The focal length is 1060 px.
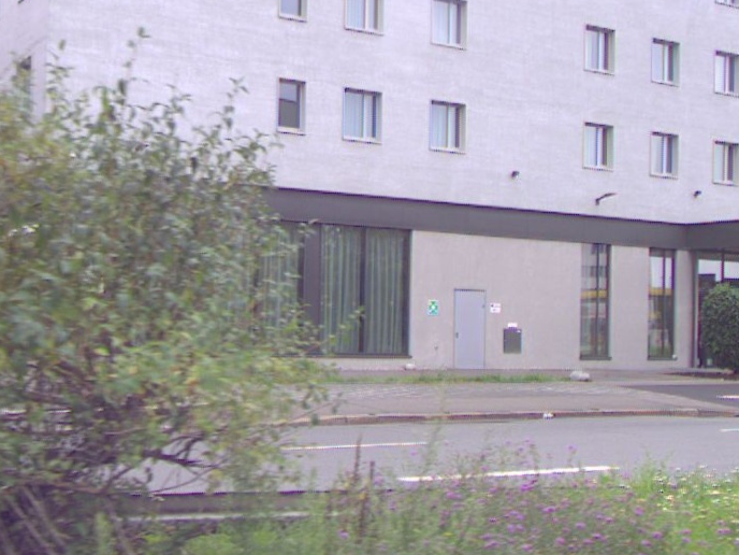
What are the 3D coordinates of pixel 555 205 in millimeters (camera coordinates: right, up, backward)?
(5933, 2233, -36601)

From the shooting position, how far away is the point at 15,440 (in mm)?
3525

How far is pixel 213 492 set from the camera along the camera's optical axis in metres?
5.45

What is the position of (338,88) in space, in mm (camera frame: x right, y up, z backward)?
(-976, 5288, -31416)

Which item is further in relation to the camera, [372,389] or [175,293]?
[372,389]

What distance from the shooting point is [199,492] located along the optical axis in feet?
18.2

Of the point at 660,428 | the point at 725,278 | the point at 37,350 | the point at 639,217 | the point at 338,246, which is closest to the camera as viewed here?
the point at 37,350

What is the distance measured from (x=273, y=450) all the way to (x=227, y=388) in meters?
0.65

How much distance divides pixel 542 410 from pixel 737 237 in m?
20.1

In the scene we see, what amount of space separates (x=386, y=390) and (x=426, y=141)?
13472 mm

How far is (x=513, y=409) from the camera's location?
68.5ft

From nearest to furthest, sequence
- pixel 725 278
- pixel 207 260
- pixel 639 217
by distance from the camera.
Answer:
pixel 207 260
pixel 725 278
pixel 639 217

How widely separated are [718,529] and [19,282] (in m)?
3.99

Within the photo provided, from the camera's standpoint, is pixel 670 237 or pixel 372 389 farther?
pixel 670 237

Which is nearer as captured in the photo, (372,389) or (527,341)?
(372,389)

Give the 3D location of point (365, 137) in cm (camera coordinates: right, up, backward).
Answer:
(-20, 397, -3184)

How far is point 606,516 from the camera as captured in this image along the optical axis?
4.54 m

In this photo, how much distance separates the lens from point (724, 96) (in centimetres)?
4158

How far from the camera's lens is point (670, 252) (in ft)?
130

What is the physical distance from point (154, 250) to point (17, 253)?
563 mm

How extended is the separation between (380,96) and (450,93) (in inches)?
103

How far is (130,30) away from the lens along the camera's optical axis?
13.3 feet

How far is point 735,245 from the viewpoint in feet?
137
